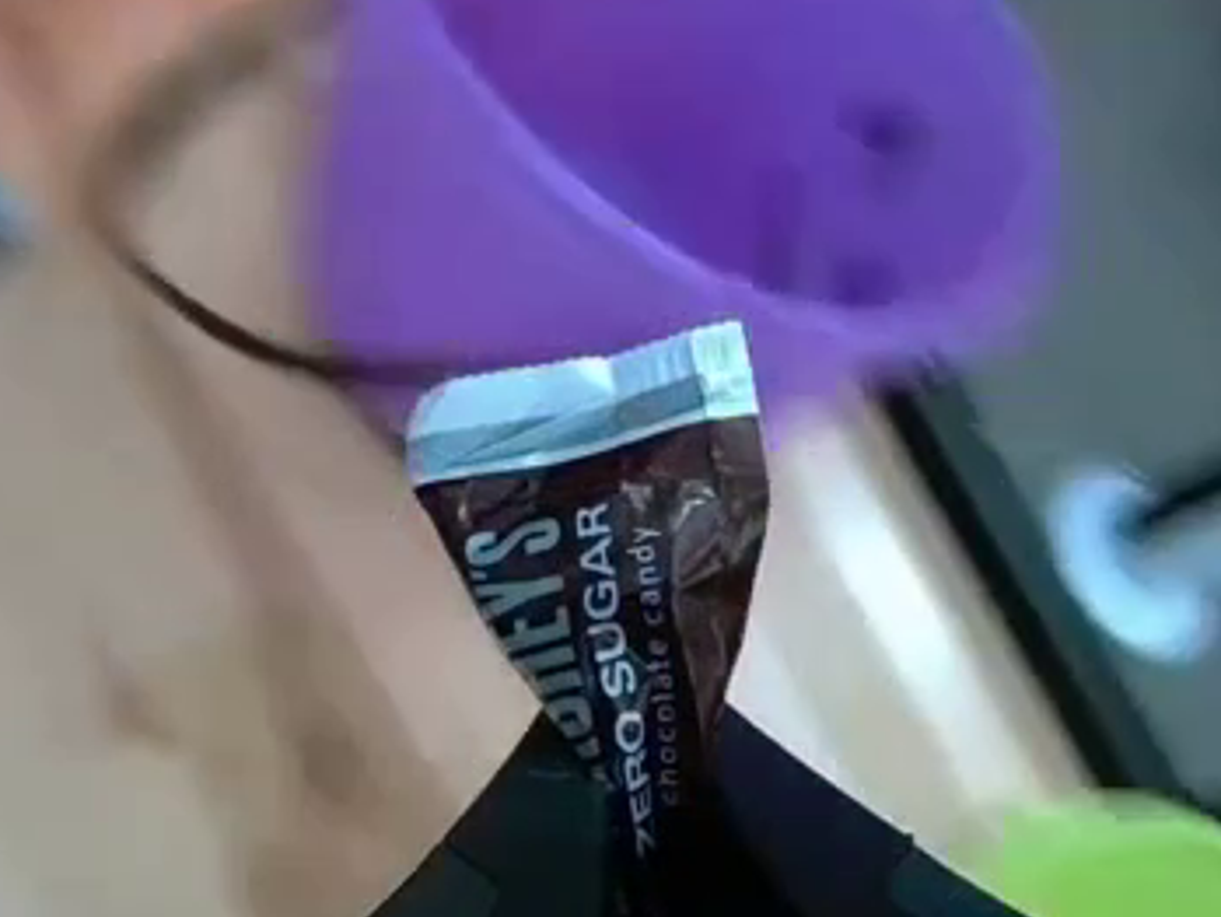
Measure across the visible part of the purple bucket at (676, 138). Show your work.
Physical span ~ 17.0 cm
Edges: (323, 178), (1051, 178)
Span in pixels = 1051 - 323 = 728 px
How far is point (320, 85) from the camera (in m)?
0.366
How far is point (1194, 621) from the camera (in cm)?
175.4
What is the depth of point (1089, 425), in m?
1.873
